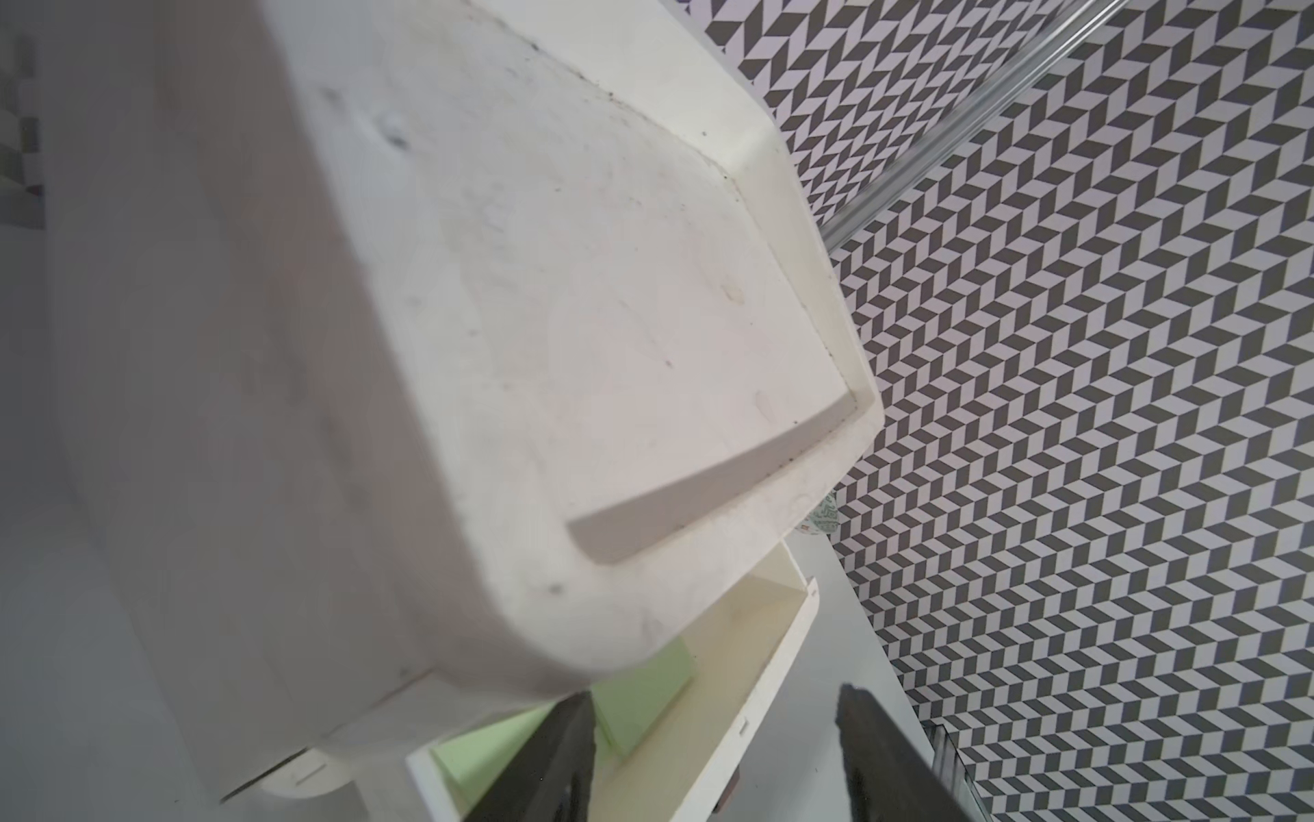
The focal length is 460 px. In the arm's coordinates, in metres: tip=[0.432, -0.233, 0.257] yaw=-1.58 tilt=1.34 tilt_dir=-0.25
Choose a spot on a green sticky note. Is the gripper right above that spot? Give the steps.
Green sticky note: at (636, 694)
Where the gripper would land: (699, 703)
Error right in the image ≈ 0.094 m, ignoring height (the point only appears left of the landing spot because of the viewpoint)
Error up in the image ≈ 0.053 m
Image right, in the arm's axes = (cos(yaw), sin(yaw)) = (cos(-1.58), sin(-1.58)) = (-0.009, -1.000)
Image up, in the arm's axes = (-sin(yaw), cos(yaw)) = (1.000, -0.009)
Move = error right * image right + error up * image up = 0.094 * (-0.009, -1.000) + 0.053 * (1.000, -0.009) = (0.052, -0.094) m
Goal = tip + move = (0.432, -0.233) + (0.052, -0.094) = (0.484, -0.327) m
Length of the move = sqrt(0.052^2 + (-0.094)^2) = 0.107 m
Lined up (within 0.02 m)? 0.107 >= 0.02, so no
